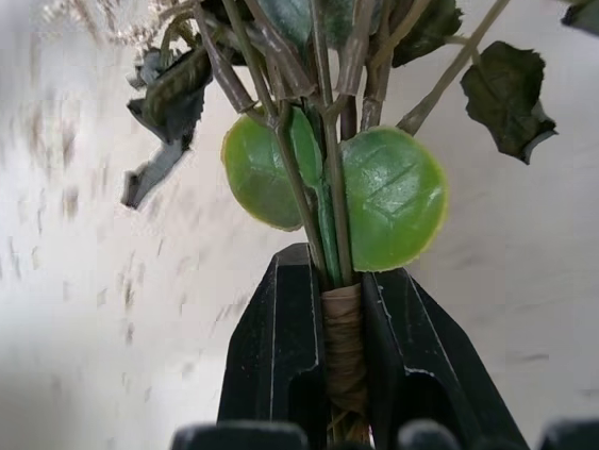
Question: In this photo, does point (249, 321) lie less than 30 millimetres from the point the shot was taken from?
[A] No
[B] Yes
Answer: A

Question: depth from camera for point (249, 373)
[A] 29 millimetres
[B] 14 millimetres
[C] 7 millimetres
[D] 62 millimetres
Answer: D

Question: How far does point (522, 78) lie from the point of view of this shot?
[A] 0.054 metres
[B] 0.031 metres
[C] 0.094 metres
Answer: C

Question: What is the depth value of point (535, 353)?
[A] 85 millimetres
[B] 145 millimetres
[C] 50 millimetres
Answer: B

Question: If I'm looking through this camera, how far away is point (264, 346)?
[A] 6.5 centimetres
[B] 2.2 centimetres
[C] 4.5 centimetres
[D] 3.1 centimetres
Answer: A

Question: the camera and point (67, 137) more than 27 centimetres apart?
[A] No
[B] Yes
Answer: A

